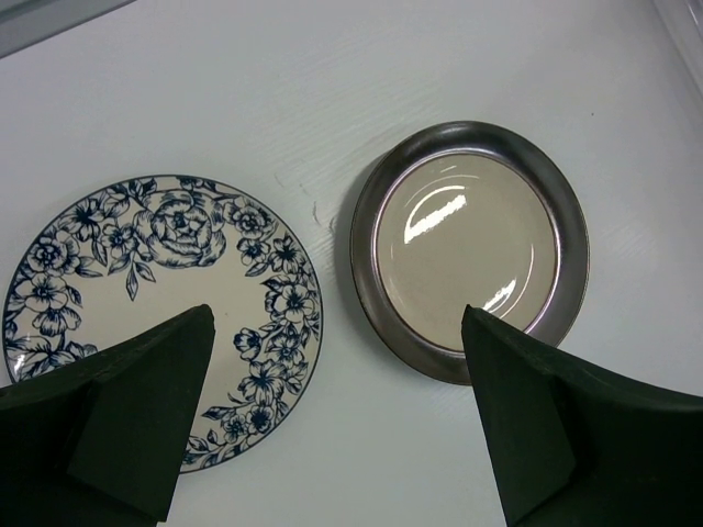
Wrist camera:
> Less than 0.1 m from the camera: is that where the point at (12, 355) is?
no
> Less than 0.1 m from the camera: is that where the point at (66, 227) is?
no
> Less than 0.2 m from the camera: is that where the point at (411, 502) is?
no
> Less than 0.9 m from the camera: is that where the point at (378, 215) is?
yes
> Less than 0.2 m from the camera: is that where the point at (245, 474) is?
no
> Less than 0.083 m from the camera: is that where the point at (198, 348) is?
no
